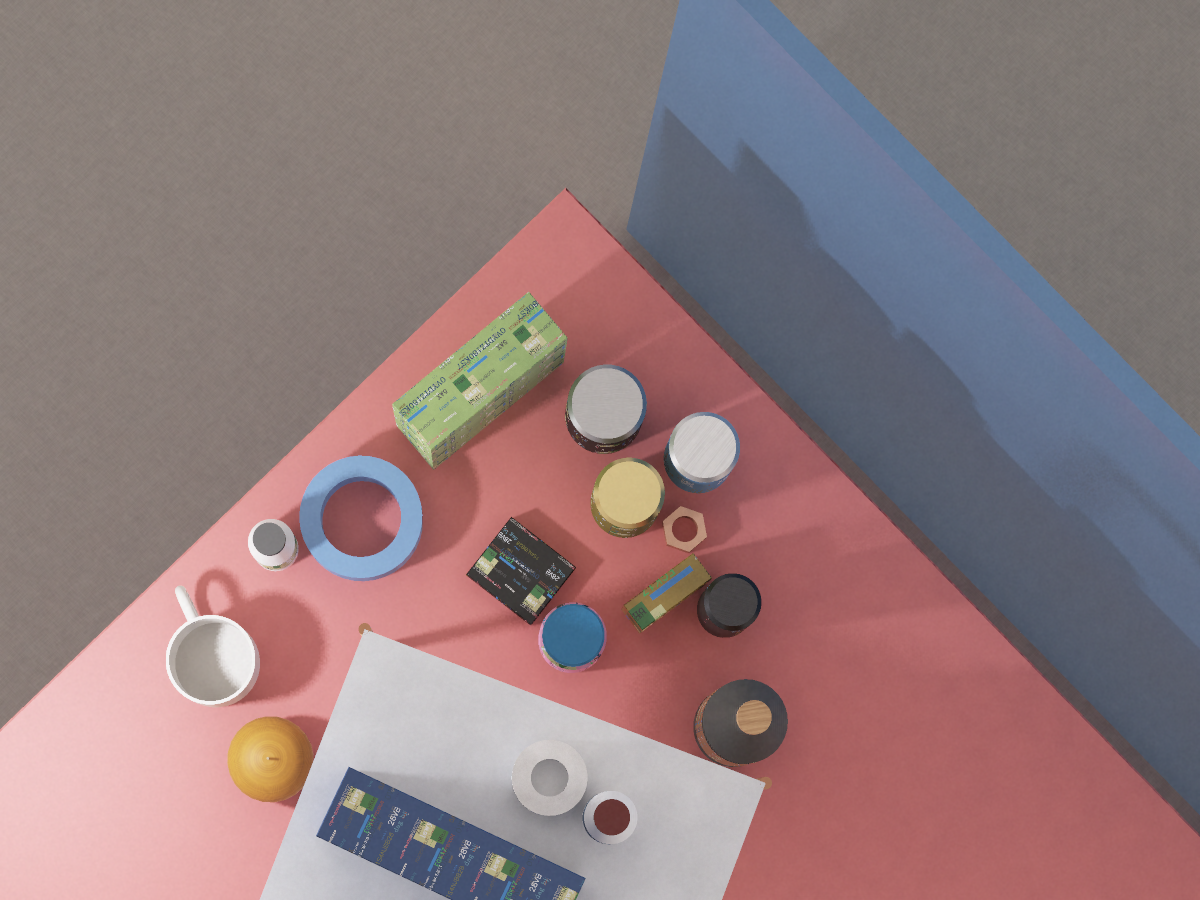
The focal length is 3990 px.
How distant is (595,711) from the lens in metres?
3.785

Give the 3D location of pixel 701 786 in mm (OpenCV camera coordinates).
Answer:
(87, 287, 3403)

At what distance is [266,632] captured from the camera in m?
3.783

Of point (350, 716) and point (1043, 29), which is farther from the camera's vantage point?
point (1043, 29)

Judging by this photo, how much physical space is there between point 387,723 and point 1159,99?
1.773m

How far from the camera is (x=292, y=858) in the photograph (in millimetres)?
3387

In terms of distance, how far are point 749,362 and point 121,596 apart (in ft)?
2.612

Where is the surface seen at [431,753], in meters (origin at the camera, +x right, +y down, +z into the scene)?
(-0.144, 0.259, 3.399)

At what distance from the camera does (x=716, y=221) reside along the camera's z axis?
13.813ft

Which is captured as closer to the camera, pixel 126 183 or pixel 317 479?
pixel 317 479

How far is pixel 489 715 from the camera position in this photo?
340.4 cm

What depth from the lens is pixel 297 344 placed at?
15.579 feet

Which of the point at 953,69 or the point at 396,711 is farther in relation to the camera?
the point at 953,69

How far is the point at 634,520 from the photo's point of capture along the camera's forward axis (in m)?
3.681

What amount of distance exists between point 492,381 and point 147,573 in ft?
3.934

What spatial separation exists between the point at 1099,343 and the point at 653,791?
542mm

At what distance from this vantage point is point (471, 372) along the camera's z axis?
362.0 centimetres

